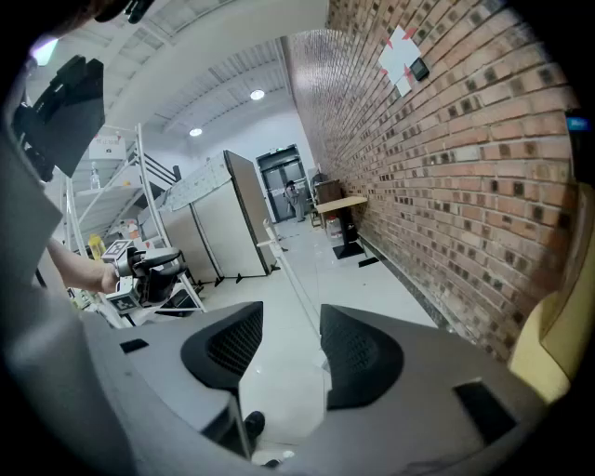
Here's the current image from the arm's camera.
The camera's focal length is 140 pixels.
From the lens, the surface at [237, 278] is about 207.9 centimeters away.
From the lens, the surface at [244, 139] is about 534.8 centimeters away.
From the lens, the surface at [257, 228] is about 195.0 centimeters away.
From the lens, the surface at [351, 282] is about 134.2 centimeters away.
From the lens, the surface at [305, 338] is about 88.7 centimeters away.
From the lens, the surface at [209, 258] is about 210.5 centimeters away.
